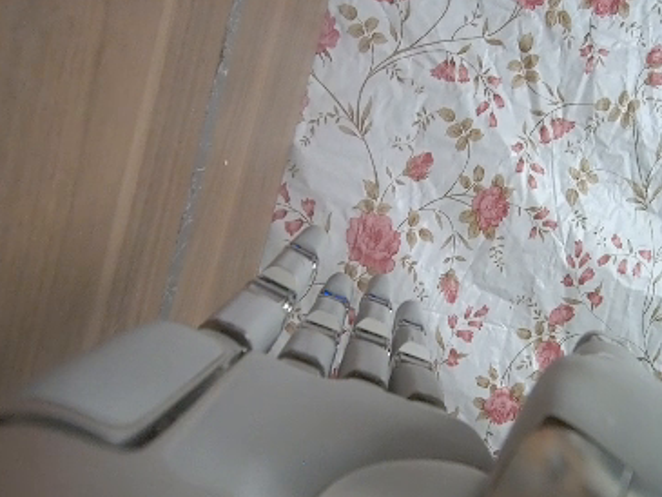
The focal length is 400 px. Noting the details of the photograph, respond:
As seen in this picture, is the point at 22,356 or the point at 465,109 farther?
the point at 465,109

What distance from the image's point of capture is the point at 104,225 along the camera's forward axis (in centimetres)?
23.1

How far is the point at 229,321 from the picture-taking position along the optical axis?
0.109 meters

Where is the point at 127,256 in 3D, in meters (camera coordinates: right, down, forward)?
(-0.114, 0.006, 0.259)

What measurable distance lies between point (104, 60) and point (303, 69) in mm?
355

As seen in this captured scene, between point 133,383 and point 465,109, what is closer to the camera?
point 133,383

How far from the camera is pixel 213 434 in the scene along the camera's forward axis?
6.2 centimetres

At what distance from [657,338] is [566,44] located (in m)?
0.437

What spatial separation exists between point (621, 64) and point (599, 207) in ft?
0.628

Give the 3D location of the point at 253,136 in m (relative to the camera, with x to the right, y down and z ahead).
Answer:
(-0.069, -0.095, 0.409)

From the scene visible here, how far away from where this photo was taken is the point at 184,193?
0.999ft

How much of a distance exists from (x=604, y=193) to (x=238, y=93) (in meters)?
0.526

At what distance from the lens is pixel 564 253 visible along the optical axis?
0.558 metres

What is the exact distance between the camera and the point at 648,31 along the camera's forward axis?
54.4 centimetres

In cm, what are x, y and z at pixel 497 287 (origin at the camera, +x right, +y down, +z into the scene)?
(25.2, 5.4, 57.1)

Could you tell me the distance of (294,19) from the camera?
44.2 cm

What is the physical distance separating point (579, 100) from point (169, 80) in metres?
0.553

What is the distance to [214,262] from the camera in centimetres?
39.8

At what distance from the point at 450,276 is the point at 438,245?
46mm

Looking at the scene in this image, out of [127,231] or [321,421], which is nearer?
[321,421]

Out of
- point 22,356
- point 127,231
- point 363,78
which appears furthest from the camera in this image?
point 363,78

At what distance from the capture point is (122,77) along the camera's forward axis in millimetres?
216

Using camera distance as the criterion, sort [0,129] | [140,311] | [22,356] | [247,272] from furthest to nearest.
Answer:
[247,272]
[140,311]
[22,356]
[0,129]
